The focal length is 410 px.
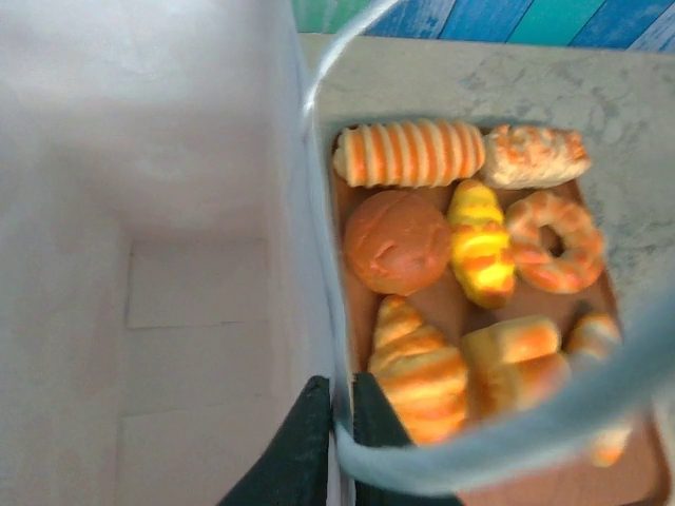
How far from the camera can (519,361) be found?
0.299 m

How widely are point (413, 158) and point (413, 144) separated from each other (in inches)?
0.49

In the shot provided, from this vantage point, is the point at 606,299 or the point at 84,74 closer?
the point at 84,74

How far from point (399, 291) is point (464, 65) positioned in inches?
11.94

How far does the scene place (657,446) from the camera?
0.368 metres

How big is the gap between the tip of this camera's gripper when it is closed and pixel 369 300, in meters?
0.266

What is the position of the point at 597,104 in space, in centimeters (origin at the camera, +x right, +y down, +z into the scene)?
(32.0, -18.4, 50.5)

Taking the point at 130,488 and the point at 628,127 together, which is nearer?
the point at 130,488

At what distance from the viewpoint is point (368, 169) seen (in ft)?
1.211

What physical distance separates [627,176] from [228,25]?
48.9 cm

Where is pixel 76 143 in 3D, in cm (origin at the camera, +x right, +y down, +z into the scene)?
(-14.7, -6.1, 22.8)

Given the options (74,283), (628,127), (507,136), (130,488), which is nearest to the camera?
(74,283)

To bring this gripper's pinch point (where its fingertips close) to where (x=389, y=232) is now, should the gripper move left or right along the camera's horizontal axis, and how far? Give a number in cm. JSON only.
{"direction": "right", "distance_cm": 4.0}

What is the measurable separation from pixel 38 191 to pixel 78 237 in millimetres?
49

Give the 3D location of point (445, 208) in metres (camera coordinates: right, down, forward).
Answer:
(0.104, -0.045, 0.405)

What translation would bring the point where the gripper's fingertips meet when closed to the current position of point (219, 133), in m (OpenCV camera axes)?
(-0.068, -0.101, 0.135)

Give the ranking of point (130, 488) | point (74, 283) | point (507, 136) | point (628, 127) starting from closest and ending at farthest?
point (74, 283) < point (130, 488) < point (507, 136) < point (628, 127)

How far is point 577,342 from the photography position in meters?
0.369

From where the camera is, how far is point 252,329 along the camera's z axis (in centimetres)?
34.0

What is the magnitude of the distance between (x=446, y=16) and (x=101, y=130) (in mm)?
421

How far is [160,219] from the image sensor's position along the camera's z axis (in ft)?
1.033

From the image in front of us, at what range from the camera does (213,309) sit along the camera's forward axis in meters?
0.340

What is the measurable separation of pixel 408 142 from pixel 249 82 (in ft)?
0.675

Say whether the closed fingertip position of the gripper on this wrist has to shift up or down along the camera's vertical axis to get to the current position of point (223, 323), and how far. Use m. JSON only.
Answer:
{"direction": "down", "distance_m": 0.024}

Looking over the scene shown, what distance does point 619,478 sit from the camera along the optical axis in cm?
35.4

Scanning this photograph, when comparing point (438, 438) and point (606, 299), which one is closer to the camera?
point (438, 438)

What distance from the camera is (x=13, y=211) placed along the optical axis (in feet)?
0.649
